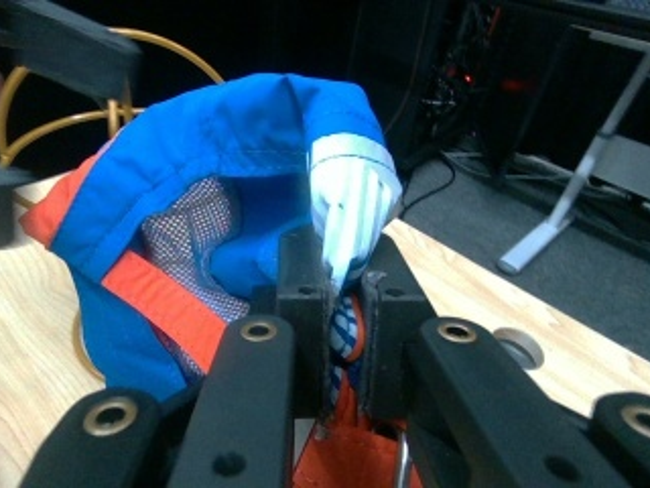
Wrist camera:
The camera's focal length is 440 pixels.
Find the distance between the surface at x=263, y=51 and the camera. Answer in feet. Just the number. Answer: 5.0
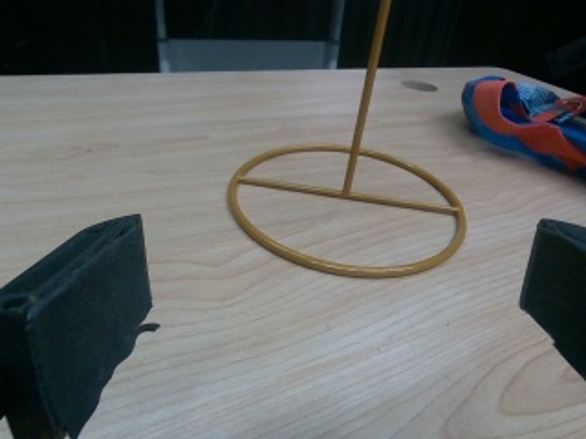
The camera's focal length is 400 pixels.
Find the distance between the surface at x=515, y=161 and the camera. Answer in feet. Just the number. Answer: 1.2
